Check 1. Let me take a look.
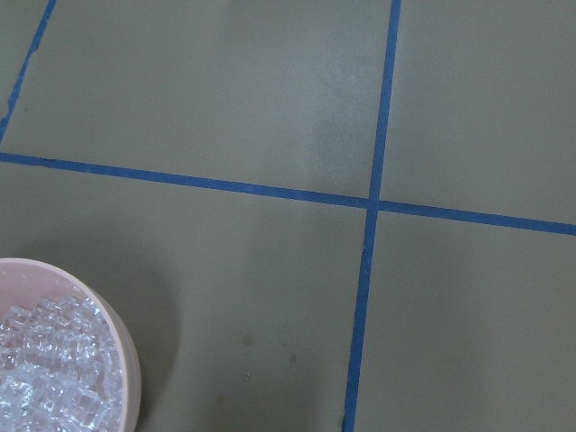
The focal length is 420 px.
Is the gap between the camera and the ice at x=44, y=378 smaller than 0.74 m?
yes
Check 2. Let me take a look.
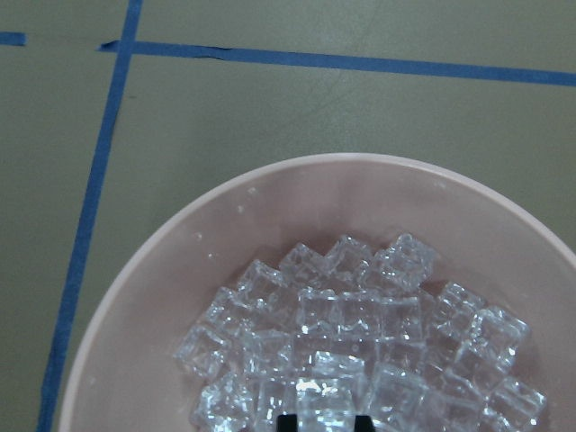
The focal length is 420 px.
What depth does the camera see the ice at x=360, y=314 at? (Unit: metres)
0.206 m
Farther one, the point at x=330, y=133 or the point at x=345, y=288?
the point at x=330, y=133
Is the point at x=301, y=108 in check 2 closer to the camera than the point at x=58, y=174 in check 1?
yes
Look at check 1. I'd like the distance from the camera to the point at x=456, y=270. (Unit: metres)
0.378 m
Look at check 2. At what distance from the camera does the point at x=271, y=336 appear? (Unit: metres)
0.204 m
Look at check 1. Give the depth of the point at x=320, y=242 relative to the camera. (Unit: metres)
0.393 m
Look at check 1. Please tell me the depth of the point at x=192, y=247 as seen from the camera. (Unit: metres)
0.399 m
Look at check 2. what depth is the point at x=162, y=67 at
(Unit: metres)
0.284 m
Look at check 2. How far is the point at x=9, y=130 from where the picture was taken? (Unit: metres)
0.273 m
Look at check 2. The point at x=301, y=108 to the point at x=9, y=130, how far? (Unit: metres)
0.193 m
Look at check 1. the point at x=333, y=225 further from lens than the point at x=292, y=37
no
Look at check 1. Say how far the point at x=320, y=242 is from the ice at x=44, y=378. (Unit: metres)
0.256 m
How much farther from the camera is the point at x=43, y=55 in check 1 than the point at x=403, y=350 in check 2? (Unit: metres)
0.275 m
